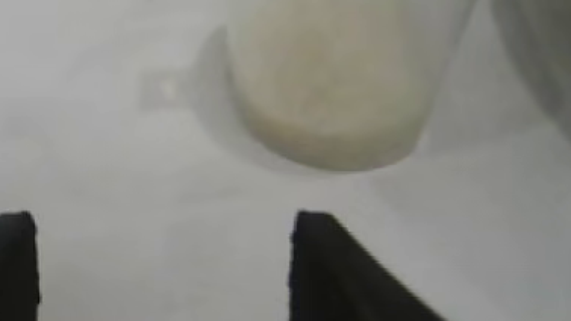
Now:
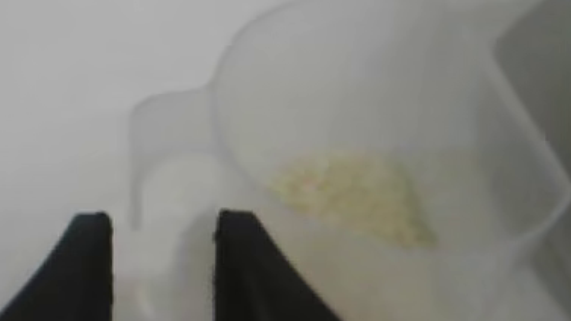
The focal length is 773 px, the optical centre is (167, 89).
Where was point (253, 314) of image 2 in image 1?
on the gripper
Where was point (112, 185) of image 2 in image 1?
[147, 3]
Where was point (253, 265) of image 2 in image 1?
on the gripper
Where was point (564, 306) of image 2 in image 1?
[537, 96]
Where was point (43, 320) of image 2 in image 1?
on the gripper
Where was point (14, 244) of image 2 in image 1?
[62, 46]
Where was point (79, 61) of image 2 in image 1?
out of view
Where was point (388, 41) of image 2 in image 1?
out of view
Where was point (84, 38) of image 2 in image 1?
out of view
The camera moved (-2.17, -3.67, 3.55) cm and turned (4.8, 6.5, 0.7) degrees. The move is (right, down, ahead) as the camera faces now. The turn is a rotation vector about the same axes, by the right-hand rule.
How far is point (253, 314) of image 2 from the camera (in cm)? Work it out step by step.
Match in image 1: it moves with the camera, so can't triangulate
Depth ≈ 8.9 cm
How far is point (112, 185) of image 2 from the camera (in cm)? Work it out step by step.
Match in image 1: (147, 3)
Lens distortion: small
With the camera's turn undone = (147, 3) rotated by (-4.8, -6.5, -0.7) degrees = (58, 68)
Parallax in y = 68 − 185 = -117 px
Pixels from centre = 68 − 89 = -21 px
Depth = (focal length × move down − pixels from centre × move ahead) / parallax = (773 × (-3.67) − (-21) × 3.55) / (-117) = (-2836.91 − (-74.55)) / (-117) = -2762.36 / (-117) = 23.6 cm
